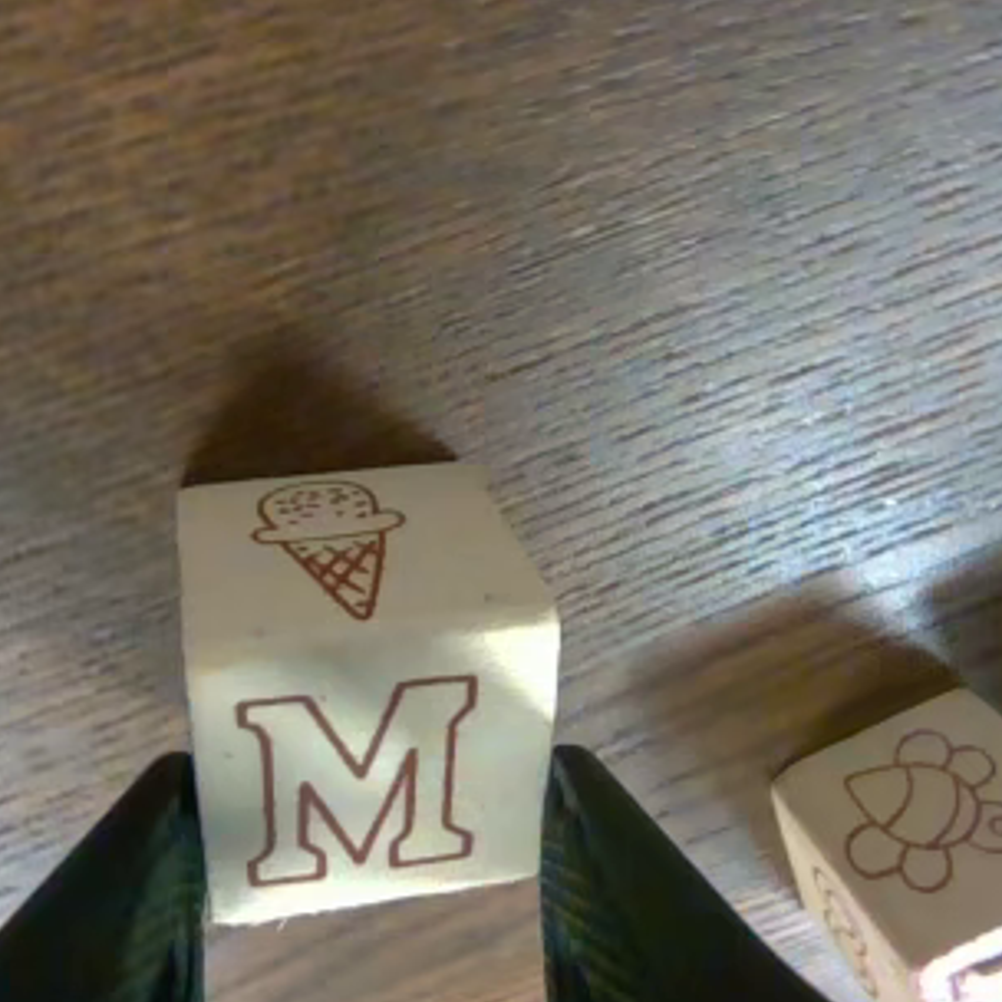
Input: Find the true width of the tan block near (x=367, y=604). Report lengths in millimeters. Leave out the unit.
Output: 29
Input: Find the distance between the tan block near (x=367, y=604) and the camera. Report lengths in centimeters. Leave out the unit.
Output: 8.8
